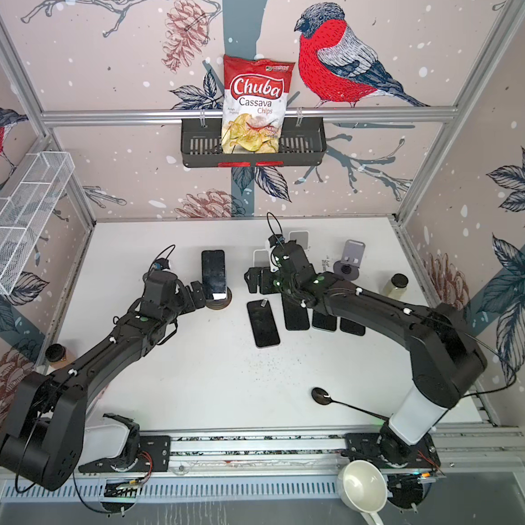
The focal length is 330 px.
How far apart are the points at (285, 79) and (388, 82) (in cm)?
30.5
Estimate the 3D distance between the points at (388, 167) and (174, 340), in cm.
90.1
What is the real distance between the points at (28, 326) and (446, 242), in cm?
134.8
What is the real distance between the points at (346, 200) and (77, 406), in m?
1.10
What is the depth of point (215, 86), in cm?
92.3
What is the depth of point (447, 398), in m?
0.46
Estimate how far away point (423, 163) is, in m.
1.09
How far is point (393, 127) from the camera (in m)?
1.00
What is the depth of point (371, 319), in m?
0.55
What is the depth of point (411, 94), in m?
0.93
